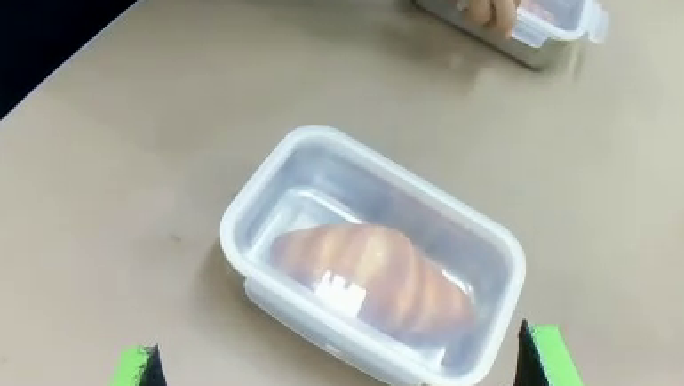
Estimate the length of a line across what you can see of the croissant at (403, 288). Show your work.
Actual span: about 13.7 cm
Edges: (304, 229), (468, 328)
Apparent span = sqrt((468 - 304)^2 + (328 - 229)^2) = 192 px
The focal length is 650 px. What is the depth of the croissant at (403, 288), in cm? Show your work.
Depth = focal length * actual span / apparent span = 650 * 13.7 / 192 = 46.4 cm
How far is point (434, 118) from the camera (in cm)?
58.3
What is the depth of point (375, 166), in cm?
45.8
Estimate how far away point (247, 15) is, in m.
0.60
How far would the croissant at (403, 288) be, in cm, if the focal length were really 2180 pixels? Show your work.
Depth = focal length * actual span / apparent span = 2180 * 13.7 / 192 = 155.6 cm
